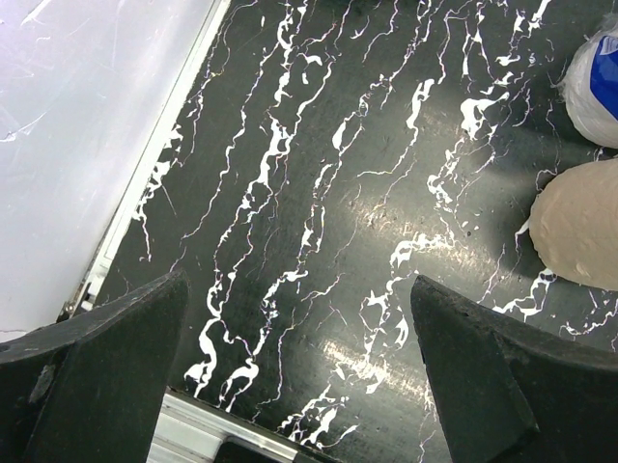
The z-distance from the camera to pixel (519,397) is 7.5 cm.
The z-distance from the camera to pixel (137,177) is 36.3 cm.
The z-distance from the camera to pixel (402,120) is 36.1 cm.
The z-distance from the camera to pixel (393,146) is 36.0 cm.
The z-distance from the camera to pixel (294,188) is 36.0 cm.
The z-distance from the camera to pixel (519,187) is 35.9 cm.
